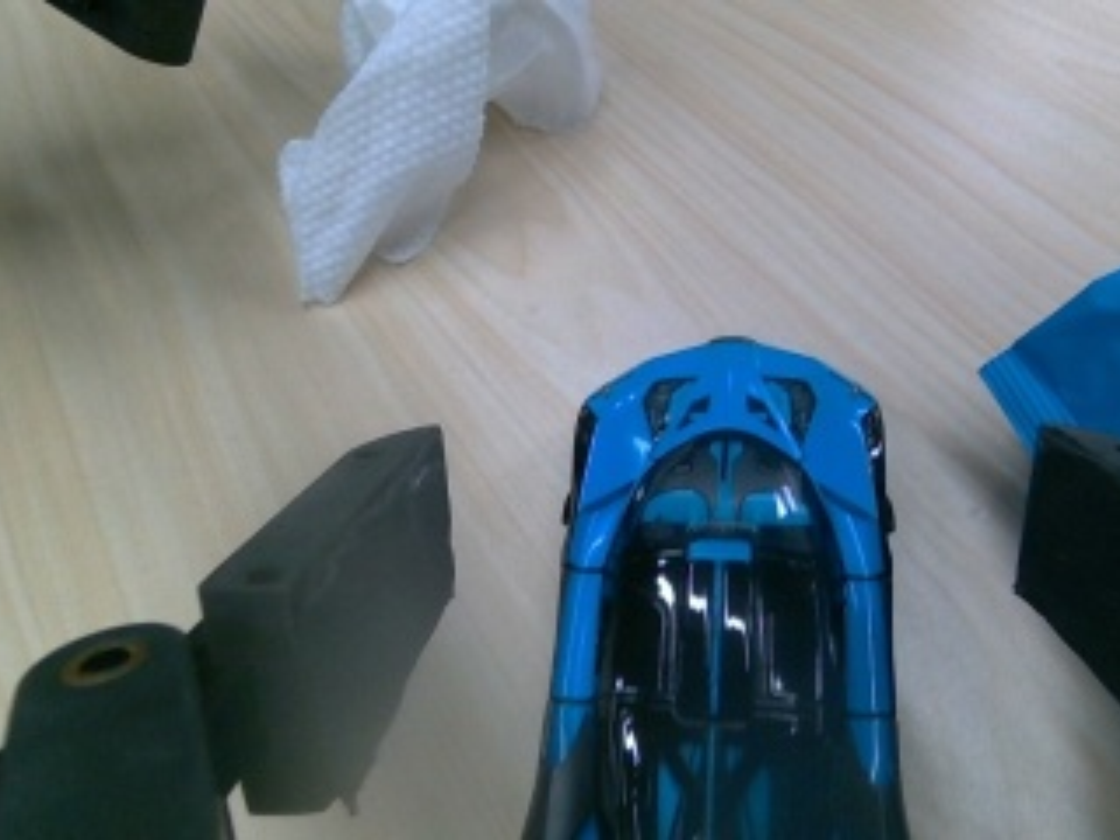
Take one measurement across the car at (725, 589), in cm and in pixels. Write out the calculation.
Physical size ≈ 6.3 cm
Edges: (561, 589), (890, 589)
Size in pixels = 890 - 561 = 329 px
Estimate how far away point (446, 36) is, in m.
0.204
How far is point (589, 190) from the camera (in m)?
0.242
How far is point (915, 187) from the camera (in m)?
0.226
